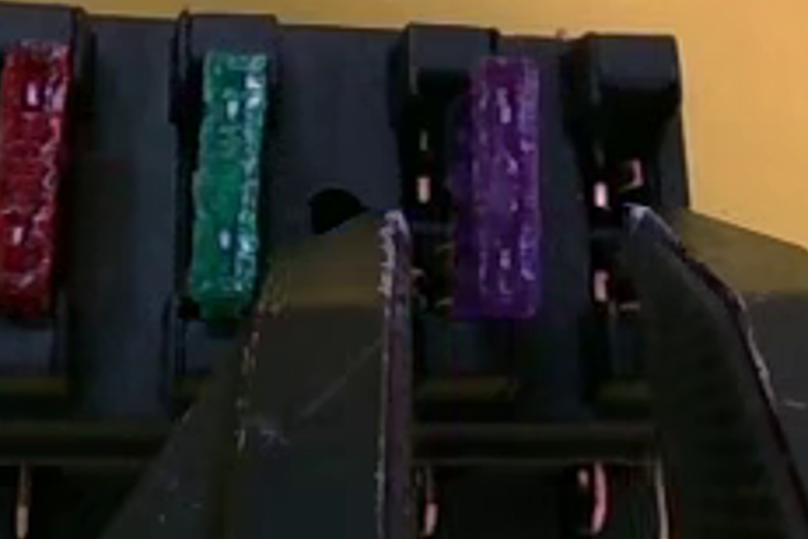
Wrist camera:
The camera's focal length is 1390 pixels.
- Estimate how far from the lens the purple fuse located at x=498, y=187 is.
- 0.117 m
